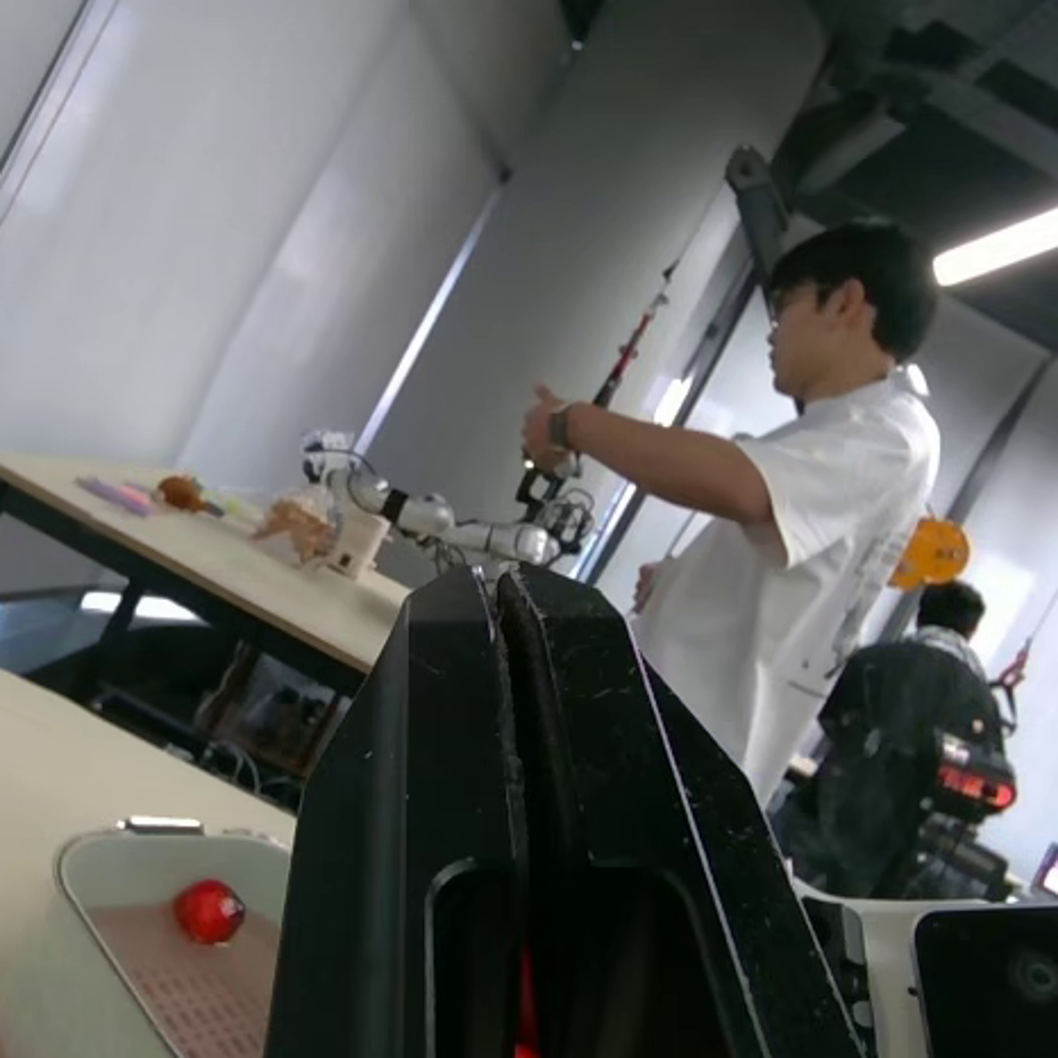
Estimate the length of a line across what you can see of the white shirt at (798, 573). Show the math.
Physical size ~ 23.0 cm
Endpoints: (709, 524), (866, 611)
Size in pixels = sqrt((866 - 709)**2 + (611 - 524)**2) = 179 px
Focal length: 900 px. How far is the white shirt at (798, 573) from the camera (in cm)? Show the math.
Depth = focal length * physical size / size in pixels = 900 * 23.0 / 179 = 115.6 cm
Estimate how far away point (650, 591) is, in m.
1.230
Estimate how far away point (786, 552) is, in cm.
105.2
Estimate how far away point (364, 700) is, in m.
0.073
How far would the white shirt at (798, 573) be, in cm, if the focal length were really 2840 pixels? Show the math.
Depth = focal length * physical size / size in pixels = 2840 * 23.0 / 179 = 364.9 cm
